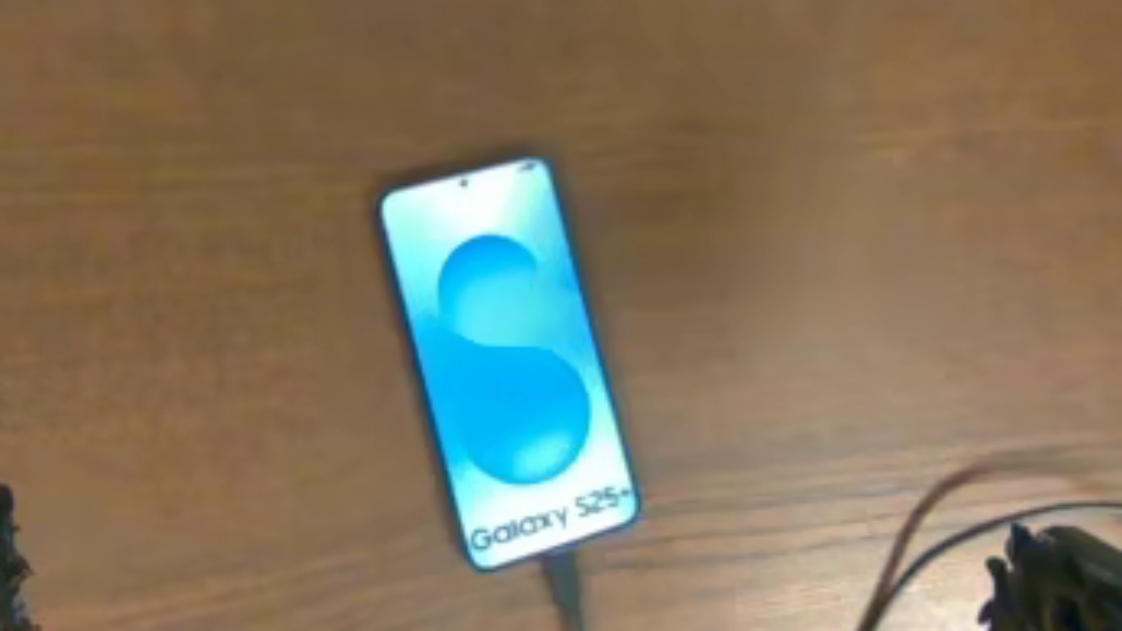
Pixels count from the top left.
the phone grasp width: 2.9 inches.
length estimate for the phone: 6.2 inches.
